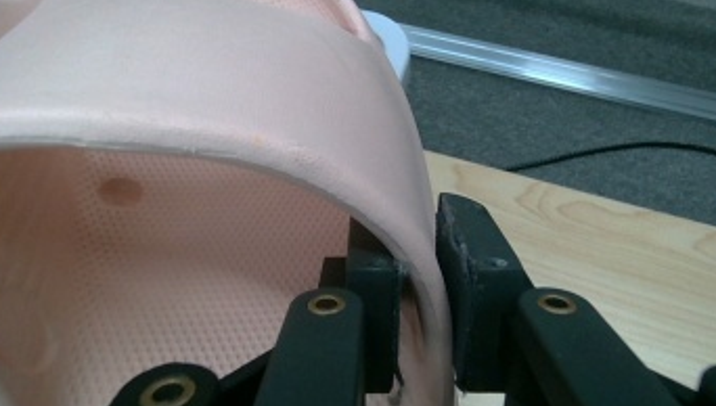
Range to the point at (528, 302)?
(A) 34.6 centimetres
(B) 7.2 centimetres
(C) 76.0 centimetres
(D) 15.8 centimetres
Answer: B
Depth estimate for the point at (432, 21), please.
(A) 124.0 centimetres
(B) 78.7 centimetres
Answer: A
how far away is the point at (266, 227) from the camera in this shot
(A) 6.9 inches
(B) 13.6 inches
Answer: A
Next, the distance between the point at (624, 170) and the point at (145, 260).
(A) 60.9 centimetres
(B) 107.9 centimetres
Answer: B
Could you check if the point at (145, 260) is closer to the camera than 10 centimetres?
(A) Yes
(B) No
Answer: B
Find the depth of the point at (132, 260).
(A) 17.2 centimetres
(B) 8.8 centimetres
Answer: A
